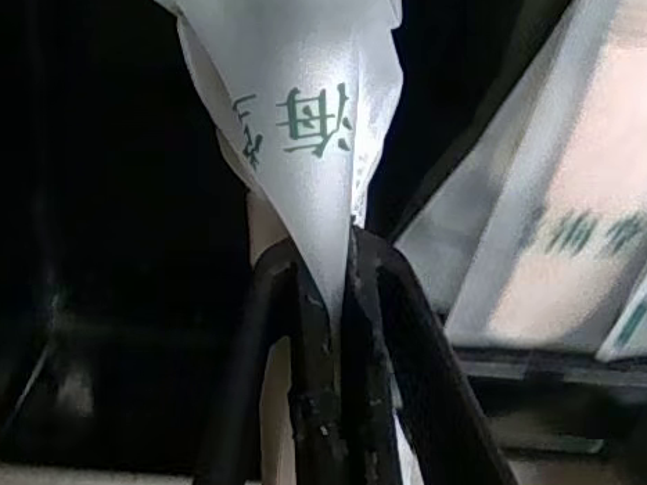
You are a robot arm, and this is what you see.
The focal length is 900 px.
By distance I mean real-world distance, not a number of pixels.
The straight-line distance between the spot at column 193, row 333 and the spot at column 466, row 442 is 11.4 centimetres.
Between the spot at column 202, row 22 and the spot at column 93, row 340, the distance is 9.6 centimetres.
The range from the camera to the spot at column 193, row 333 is 20.0 centimetres.
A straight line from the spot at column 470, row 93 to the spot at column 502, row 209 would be 2.3 centimetres long.
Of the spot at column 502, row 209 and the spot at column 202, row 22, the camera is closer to the spot at column 202, row 22.
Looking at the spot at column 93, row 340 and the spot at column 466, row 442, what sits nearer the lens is the spot at column 466, row 442.
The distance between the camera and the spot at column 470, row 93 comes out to 17.4 centimetres.
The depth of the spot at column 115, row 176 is 18.6 centimetres.
